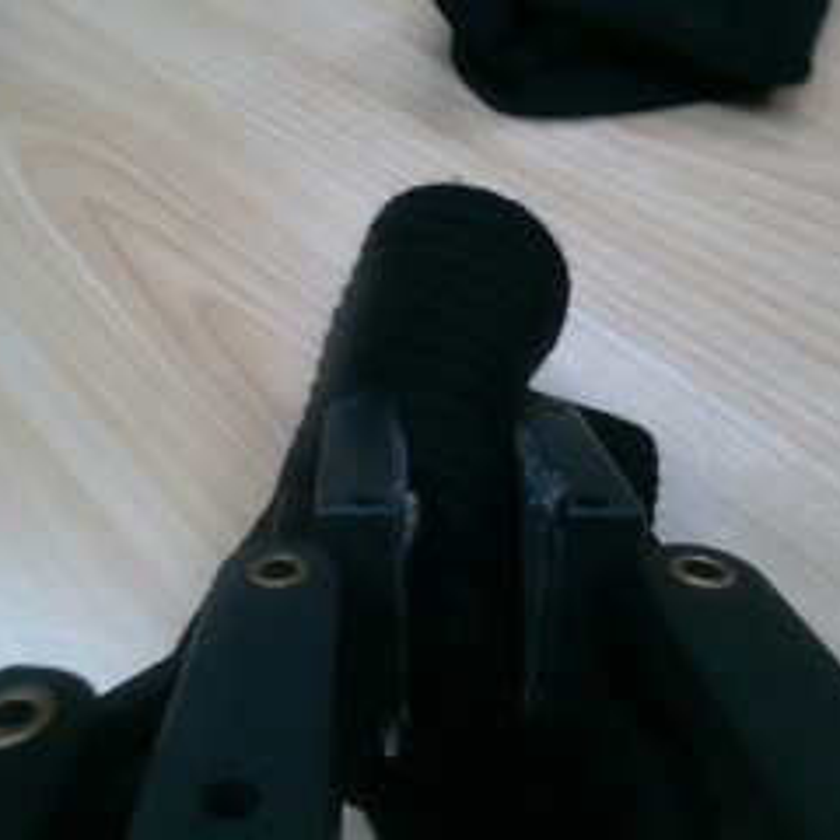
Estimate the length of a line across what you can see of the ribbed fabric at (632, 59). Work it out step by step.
Real span ≈ 8.8 cm
Edge pixels: (453, 59), (810, 59)
Apparent span = 810 − 453 = 357 px
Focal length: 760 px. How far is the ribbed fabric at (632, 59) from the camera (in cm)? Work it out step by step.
Distance = focal length × real span ÷ apparent span = 760 × 8.8 ÷ 357 = 18.7 cm
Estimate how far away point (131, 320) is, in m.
0.179
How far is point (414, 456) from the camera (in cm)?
8.7
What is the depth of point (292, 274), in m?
0.180
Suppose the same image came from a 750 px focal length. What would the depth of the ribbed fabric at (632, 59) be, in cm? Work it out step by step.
Distance = focal length × real span ÷ apparent span = 750 × 8.8 ÷ 357 = 18.5 cm
